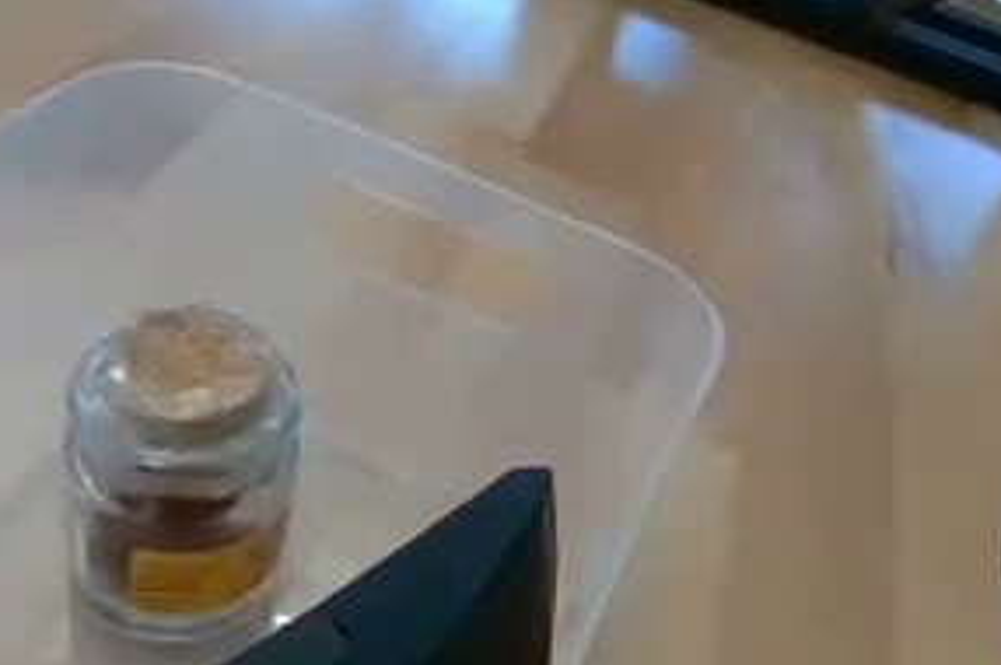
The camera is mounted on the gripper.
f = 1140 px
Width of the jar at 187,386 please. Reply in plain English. That'd be about 38 millimetres.
